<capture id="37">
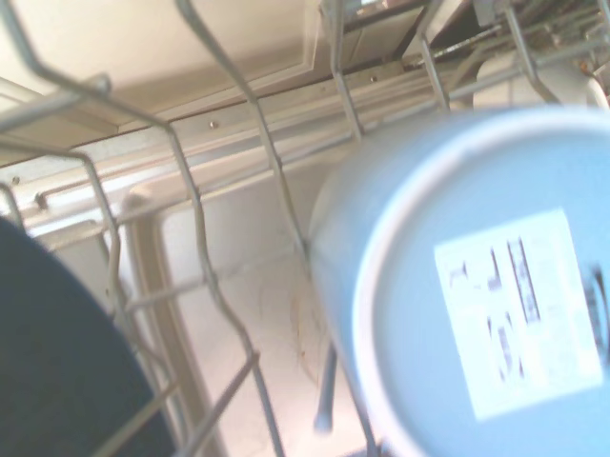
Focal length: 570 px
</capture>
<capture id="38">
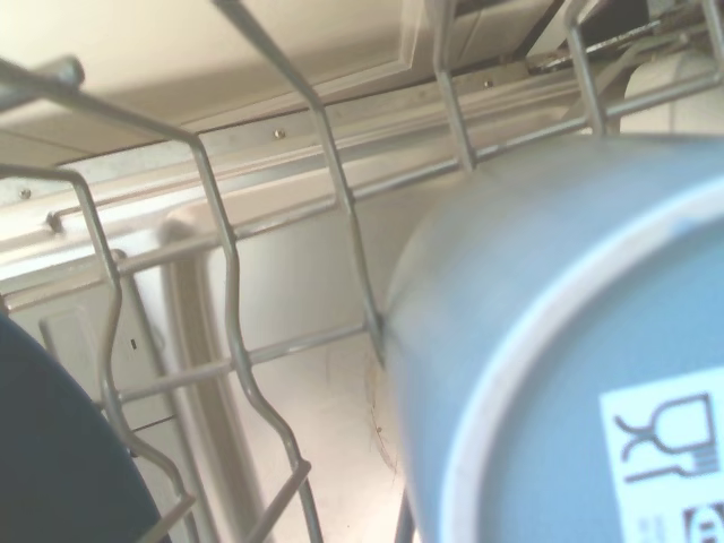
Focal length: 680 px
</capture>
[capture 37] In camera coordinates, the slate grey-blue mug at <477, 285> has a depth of 11cm.
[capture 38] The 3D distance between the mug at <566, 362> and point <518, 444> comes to 1cm.
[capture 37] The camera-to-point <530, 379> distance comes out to 11cm.
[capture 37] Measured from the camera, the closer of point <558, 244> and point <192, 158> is point <558, 244>.
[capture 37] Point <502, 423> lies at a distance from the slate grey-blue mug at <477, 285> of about 3cm.
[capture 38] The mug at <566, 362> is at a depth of 7cm.
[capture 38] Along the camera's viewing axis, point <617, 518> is 7cm out.
